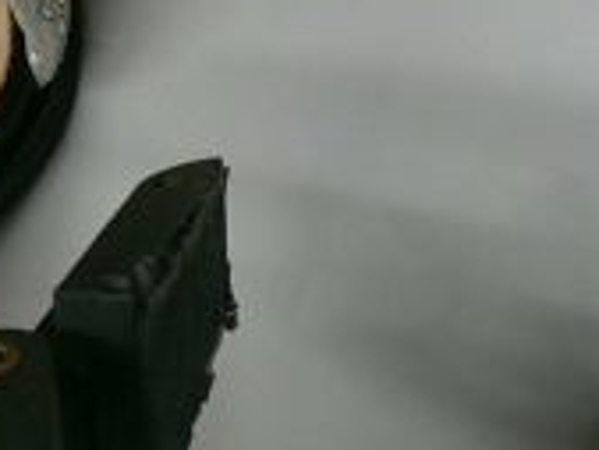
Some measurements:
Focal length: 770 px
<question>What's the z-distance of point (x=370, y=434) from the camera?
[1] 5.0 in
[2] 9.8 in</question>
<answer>1</answer>
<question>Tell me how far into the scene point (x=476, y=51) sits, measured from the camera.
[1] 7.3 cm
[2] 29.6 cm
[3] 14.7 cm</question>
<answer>3</answer>
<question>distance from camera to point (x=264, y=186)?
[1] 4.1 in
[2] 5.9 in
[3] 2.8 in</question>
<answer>2</answer>
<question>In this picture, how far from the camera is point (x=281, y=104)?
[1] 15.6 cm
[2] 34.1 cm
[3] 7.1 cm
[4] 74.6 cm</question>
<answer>1</answer>
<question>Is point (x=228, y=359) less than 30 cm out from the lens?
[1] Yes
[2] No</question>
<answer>1</answer>
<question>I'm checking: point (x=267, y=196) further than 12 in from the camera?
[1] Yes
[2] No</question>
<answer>2</answer>
